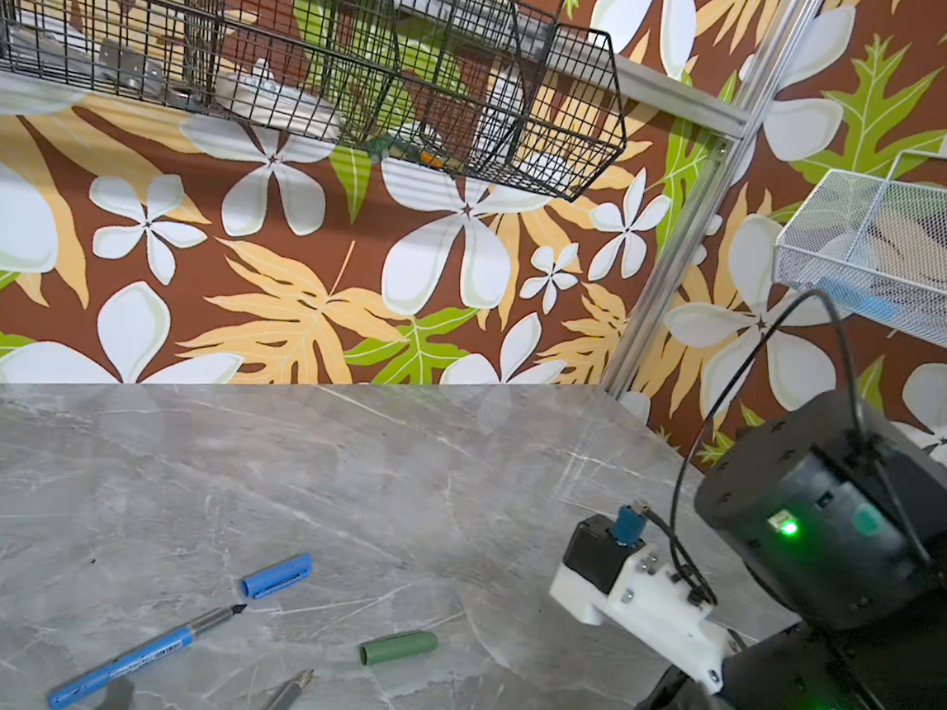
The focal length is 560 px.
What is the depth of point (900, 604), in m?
0.195
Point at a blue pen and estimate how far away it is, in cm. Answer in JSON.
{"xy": [172, 640], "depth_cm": 35.4}
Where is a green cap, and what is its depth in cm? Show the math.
Location: (414, 643)
Edge pixels: (360, 655), (436, 637)
Apparent size = sqrt((436 - 360)**2 + (655 - 637)**2) = 78 px
True size ~ 5.8 cm
Distance from the camera = focal length * true size / apparent size = 560 * 5.8 / 78 = 41.6 cm
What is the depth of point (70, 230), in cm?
48.3
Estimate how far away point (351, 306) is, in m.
0.647
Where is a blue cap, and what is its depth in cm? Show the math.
Location: (293, 571)
Edge pixels: (243, 592), (312, 562)
Apparent size = sqrt((312 - 243)**2 + (592 - 562)**2) = 75 px
True size ~ 5.5 cm
Distance from the camera = focal length * true size / apparent size = 560 * 5.5 / 75 = 41.1 cm
